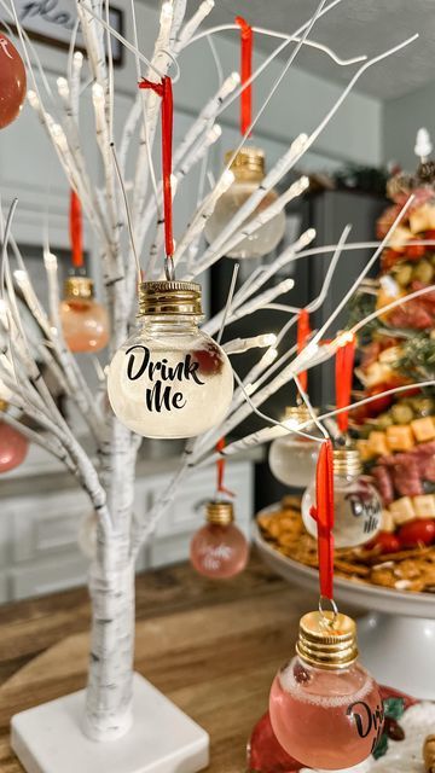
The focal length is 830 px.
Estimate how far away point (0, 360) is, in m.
0.517
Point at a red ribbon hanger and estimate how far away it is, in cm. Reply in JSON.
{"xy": [166, 152], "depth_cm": 44.2}
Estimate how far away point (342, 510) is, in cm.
60.8
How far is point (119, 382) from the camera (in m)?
0.434
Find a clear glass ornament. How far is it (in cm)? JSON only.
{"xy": [170, 367], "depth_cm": 42.3}
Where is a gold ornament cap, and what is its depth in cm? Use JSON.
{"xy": [169, 298], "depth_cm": 42.8}
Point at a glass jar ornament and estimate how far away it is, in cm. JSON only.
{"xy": [326, 697], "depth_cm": 44.3}
